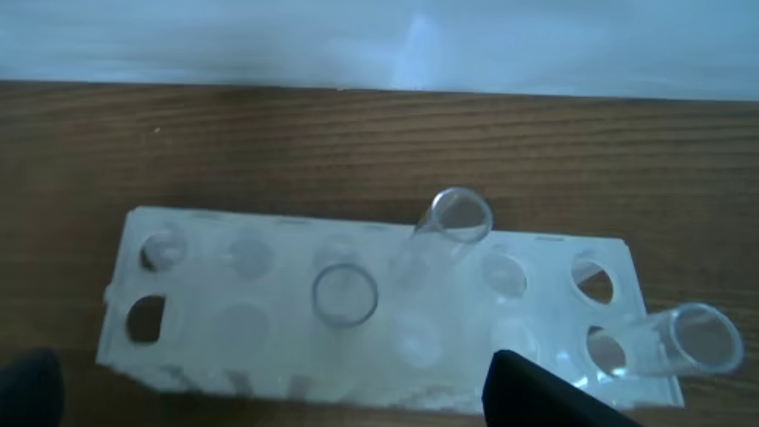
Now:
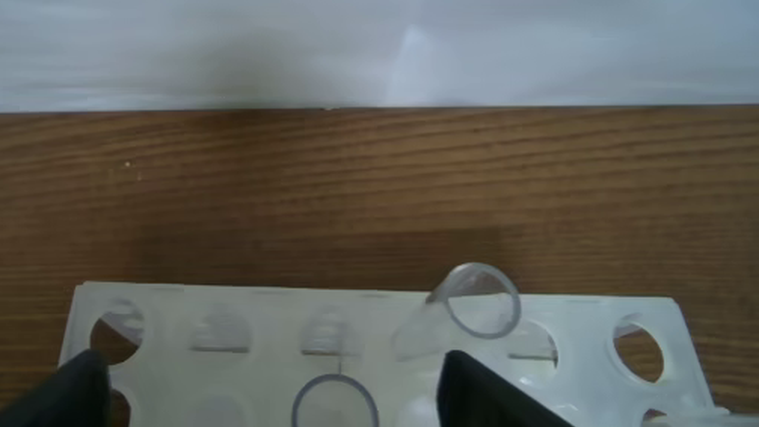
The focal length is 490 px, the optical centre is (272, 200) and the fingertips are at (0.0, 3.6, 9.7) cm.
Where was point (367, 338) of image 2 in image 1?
[370, 262]
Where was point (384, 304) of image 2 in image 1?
[383, 234]
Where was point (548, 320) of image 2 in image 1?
[519, 254]
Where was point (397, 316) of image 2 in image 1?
[394, 244]
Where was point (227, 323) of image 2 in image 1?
[254, 246]
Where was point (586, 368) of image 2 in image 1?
[548, 292]
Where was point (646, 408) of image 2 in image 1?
[591, 323]
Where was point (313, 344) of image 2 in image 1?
[325, 263]
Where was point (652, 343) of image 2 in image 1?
[606, 278]
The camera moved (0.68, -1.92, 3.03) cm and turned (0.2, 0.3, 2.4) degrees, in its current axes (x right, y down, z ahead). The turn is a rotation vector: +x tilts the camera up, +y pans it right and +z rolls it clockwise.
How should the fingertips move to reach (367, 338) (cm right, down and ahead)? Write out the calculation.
Same point in image 1: (370, 262)
Lens distortion: small
Without the rotation = (370, 262) rotated by (-0.2, -0.3, -2.4) degrees = (370, 260)
Shift in y = 260 - 338 = -78 px
Pixels from centre = 260 - 200 = 60 px
Depth = (focal length · move down - pixels from centre · move ahead) / shift = (490 · (-1.92) - 60 · 3.03) / (-78) = (-940.8 - 181.8) / (-78) = -1122.6 / (-78) = 14.4 cm
Right of the camera = (x - centre x) · depth / focal length = (367 - 272) · 14.4 / 490 = 2.8 cm
Down from the camera = (y - centre y) · depth / focal length = (338 - 200) · 14.4 / 490 = 4.1 cm
Offset = (right, down, depth) - fingertips = (2.8, 4.1, 14.4) - (0.0, 3.6, 9.7) = (2.8, 0.5, 4.7) cm
Between the fingers? no
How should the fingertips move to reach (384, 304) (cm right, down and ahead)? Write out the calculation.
Same point in image 1: (383, 234)
Lens distortion: small
Without the rotation = (383, 234) rotated by (-0.2, -0.3, -2.4) degrees = (382, 231)
Shift in y = 231 - 304 = -73 px
Pixels from centre = 231 - 200 = 31 px
Depth = (focal length · move down - pixels from centre · move ahead) / shift = (490 · (-1.92) - 31 · 3.03) / (-73) = (-940.8 - 93.93) / (-73) = -1034.73 / (-73) = 14.2 cm
Right of the camera = (x - centre x) · depth / focal length = (384 - 272) · 14.2 / 490 = 3.2 cm
Down from the camera = (y - centre y) · depth / focal length = (304 - 200) · 14.2 / 490 = 3.0 cm
Offset = (right, down, depth) - fingertips = (3.2, 3.0, 14.2) - (0.0, 3.6, 9.7) = (3.2, -0.6, 4.5) cm
Between the fingers? no
